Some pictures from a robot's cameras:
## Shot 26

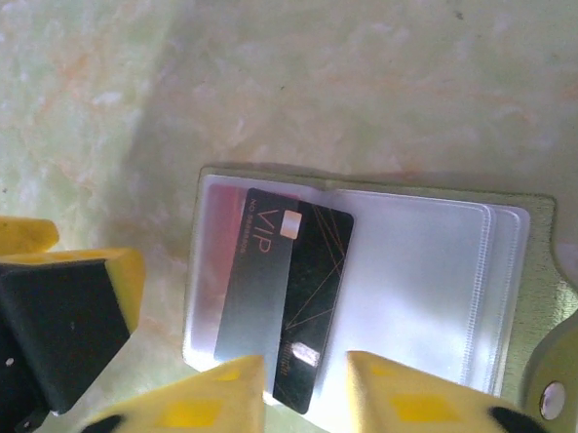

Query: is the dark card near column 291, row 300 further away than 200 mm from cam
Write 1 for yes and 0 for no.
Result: 0
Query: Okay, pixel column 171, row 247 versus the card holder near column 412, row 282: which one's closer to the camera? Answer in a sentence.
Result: Of pixel column 171, row 247 and the card holder near column 412, row 282, the one in front from the camera's view is the card holder near column 412, row 282.
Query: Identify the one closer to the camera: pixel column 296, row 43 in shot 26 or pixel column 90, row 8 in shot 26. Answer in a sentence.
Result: Of the two, pixel column 296, row 43 in shot 26 and pixel column 90, row 8 in shot 26, the one nearest the camera is pixel column 296, row 43 in shot 26.
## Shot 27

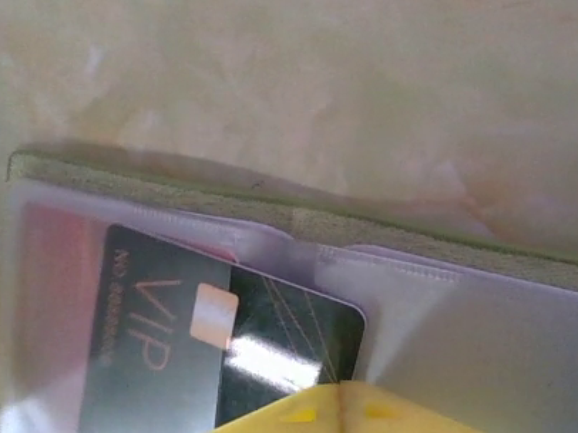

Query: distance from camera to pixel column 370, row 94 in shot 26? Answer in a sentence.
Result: Pixel column 370, row 94 in shot 26 is at a depth of 158 mm.
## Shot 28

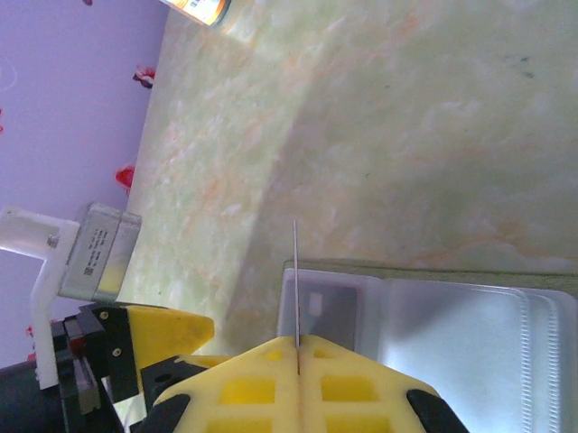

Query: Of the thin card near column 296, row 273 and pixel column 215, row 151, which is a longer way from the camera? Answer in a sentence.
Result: Measured from the camera, the farther of the thin card near column 296, row 273 and pixel column 215, row 151 is pixel column 215, row 151.
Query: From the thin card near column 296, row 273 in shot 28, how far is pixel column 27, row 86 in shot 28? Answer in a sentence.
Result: The straight-line distance between the thin card near column 296, row 273 in shot 28 and pixel column 27, row 86 in shot 28 is 534 mm.
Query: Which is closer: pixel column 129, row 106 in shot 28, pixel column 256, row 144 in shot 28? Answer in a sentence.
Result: In the depth comparison of pixel column 129, row 106 in shot 28 and pixel column 256, row 144 in shot 28, the closer one is pixel column 256, row 144 in shot 28.
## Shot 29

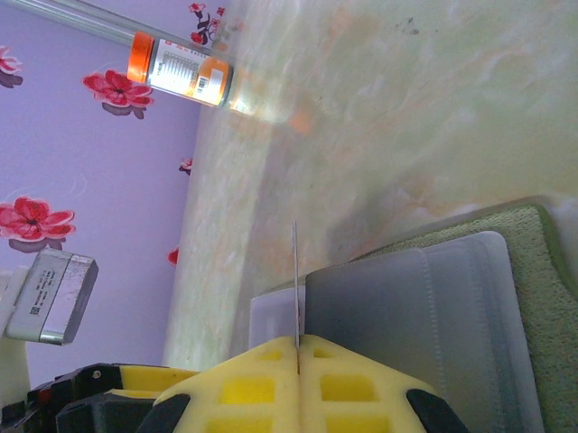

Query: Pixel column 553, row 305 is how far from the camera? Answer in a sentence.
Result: The camera is separated from pixel column 553, row 305 by 69 mm.
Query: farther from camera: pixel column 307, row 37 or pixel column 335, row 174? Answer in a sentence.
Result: Looking at pixel column 307, row 37 and pixel column 335, row 174, the one further back is pixel column 307, row 37.
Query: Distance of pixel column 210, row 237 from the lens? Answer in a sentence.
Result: The camera's distance to pixel column 210, row 237 comes out to 359 mm.
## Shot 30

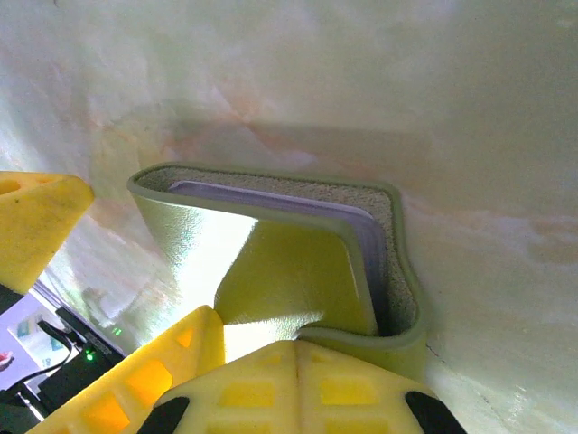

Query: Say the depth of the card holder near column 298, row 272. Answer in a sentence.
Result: From the lens, the card holder near column 298, row 272 is about 75 mm away.
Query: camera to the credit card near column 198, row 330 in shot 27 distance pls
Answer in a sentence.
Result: The camera's distance to the credit card near column 198, row 330 in shot 27 comes out to 116 mm.
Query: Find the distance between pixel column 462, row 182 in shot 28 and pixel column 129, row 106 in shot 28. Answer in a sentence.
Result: Taking depth into account, pixel column 462, row 182 in shot 28 and pixel column 129, row 106 in shot 28 are 582 mm apart.
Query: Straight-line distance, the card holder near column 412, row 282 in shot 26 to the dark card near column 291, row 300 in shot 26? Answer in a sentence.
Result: Measured in 3D, the distance from the card holder near column 412, row 282 in shot 26 to the dark card near column 291, row 300 in shot 26 is 51 mm.
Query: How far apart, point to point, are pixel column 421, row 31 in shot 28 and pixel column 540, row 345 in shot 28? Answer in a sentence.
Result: The actual distance between pixel column 421, row 31 in shot 28 and pixel column 540, row 345 in shot 28 is close to 148 mm.
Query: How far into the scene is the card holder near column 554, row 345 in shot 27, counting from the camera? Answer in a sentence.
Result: The estimated depth of the card holder near column 554, row 345 in shot 27 from the camera is 89 mm.
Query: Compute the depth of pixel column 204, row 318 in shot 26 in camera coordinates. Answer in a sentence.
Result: The image puts pixel column 204, row 318 in shot 26 at a depth of 188 mm.
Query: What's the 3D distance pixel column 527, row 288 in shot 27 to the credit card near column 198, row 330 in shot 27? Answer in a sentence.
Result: The real-world distance between pixel column 527, row 288 in shot 27 and the credit card near column 198, row 330 in shot 27 is approximately 64 mm.
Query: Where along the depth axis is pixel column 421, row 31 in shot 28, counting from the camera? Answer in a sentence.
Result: Seen from the camera, pixel column 421, row 31 in shot 28 lies at a depth of 173 mm.
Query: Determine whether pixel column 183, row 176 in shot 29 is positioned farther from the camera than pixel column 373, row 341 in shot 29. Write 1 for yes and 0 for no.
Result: 1
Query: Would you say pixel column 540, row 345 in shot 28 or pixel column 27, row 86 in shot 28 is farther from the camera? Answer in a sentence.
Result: Comparing how far pixel column 540, row 345 in shot 28 and pixel column 27, row 86 in shot 28 are from the camera, the farther is pixel column 27, row 86 in shot 28.
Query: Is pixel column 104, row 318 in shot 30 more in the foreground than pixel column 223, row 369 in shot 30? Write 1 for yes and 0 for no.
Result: 0
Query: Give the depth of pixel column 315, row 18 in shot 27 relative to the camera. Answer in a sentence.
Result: The distance between the lens and pixel column 315, row 18 in shot 27 is 102 mm.
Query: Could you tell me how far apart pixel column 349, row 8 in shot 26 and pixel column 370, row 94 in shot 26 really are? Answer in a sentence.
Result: distance from pixel column 349, row 8 in shot 26 to pixel column 370, row 94 in shot 26 is roughly 40 mm
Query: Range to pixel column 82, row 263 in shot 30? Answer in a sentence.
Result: Pixel column 82, row 263 in shot 30 appears at a camera distance of 238 mm.
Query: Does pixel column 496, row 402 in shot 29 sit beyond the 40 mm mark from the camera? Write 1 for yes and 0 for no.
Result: 1
